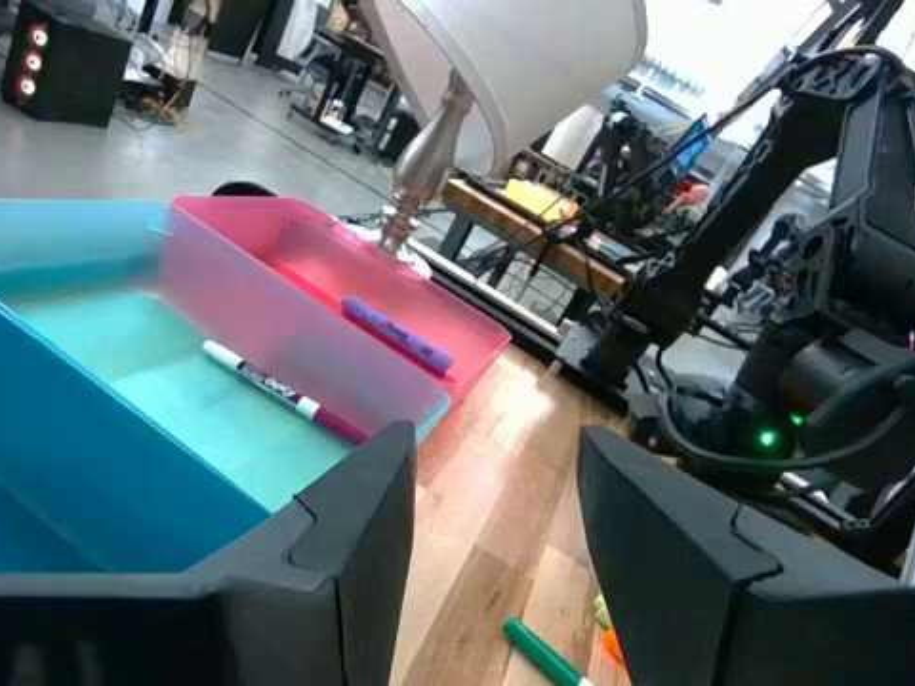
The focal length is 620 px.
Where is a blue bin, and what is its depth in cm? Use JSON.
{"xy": [14, 475], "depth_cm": 25.9}
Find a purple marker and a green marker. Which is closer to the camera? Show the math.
Purple marker: pixel (391, 326), depth: about 57.8 cm
Green marker: pixel (544, 654), depth: about 32.1 cm
Compare the depths: 32.1 < 57.8
Closer: green marker
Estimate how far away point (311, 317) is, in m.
0.413
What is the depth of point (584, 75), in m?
0.578
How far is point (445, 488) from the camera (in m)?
0.425
